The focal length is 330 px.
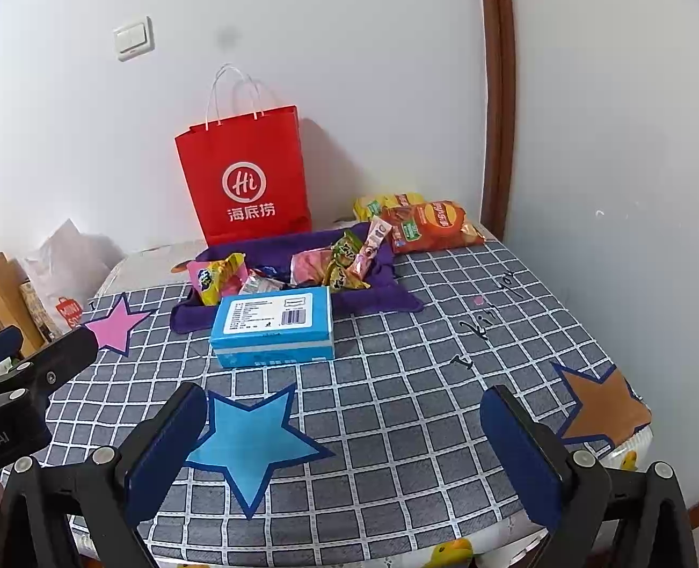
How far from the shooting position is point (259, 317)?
1.336 feet

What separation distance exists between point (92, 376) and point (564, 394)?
675mm

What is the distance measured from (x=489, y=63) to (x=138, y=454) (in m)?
0.871

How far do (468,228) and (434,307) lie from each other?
0.218 meters

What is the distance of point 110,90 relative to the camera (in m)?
0.492

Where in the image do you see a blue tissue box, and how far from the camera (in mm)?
[273, 324], 396 mm

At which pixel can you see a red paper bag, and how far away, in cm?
[244, 174], 56.9 cm

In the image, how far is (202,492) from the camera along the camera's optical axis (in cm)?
26.5

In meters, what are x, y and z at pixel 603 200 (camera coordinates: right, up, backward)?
(0.452, 0.151, -0.447)

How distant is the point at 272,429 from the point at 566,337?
412mm

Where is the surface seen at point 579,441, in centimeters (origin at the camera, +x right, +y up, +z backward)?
(25.3, -17.0, -26.7)

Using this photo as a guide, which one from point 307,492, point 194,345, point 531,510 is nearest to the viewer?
point 531,510

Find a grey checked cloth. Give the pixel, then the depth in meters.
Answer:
(418, 356), 0.411 meters

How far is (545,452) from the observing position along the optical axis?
0.227 feet

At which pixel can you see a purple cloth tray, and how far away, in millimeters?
[394, 297], 476 millimeters

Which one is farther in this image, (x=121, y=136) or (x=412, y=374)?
(x=121, y=136)

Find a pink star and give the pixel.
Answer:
(115, 327)

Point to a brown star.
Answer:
(601, 405)

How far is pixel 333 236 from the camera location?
63.5 cm

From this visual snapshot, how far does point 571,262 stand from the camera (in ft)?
1.869

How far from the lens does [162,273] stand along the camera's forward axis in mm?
631

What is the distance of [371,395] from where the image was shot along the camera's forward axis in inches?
14.43

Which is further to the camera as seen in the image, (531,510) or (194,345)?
(194,345)
